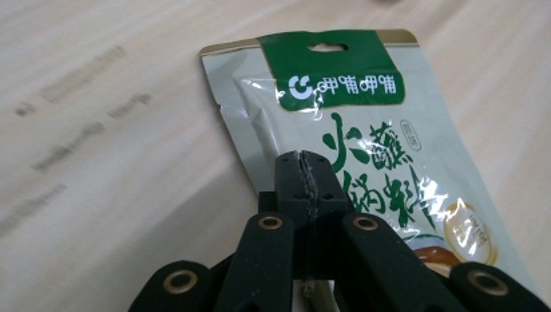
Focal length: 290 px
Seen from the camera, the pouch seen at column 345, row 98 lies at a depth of 13.7 centimetres.
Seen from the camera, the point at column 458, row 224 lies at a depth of 12.7 centimetres.
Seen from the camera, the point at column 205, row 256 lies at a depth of 11.5 centimetres.
